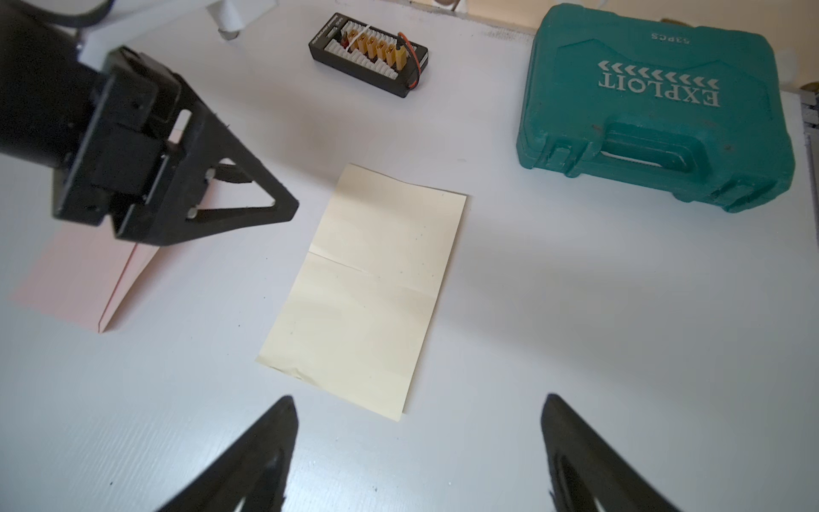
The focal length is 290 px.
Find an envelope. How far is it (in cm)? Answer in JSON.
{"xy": [75, 280], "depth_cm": 29.4}
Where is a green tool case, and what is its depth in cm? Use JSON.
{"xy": [655, 112], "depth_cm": 27.5}
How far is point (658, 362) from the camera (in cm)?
26.0
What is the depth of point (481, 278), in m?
0.288
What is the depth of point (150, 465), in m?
0.241
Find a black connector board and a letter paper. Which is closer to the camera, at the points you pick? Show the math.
Black connector board: pixel (367, 54), depth ≈ 37.2 cm
Letter paper: pixel (372, 289), depth ≈ 28.6 cm
Compare the depths: 28.6 < 37.2
Closer: letter paper
